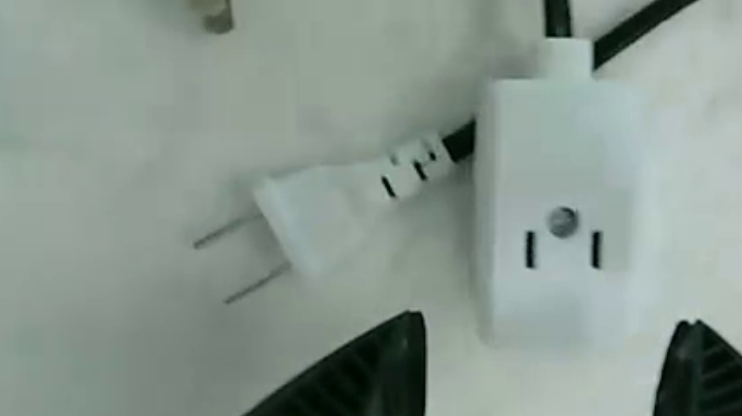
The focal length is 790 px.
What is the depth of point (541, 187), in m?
0.142
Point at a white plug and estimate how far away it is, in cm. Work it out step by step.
Position in the image: (559, 135)
Edges: (556, 345), (562, 39)
Size in the image = √((562 - 556)² + (345 - 39)²) = 306 px
Real size ≈ 5.6 cm
Distance from the camera = focal length · real size / size in the image = 790 · 5.6 / 306 = 14.5 cm
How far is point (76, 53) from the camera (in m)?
0.161
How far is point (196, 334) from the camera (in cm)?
16.7
